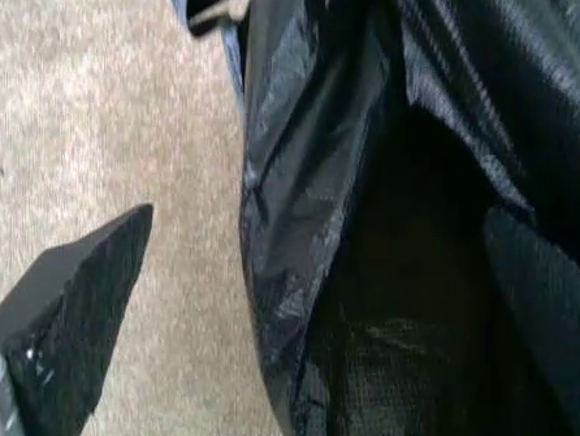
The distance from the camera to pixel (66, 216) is 397 millimeters.
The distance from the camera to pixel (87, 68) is 434 millimeters.
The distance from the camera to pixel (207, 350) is 370 millimeters.
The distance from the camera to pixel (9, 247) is 388 millimeters.
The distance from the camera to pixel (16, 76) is 430 millimeters.
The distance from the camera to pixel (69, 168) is 408 millimeters.
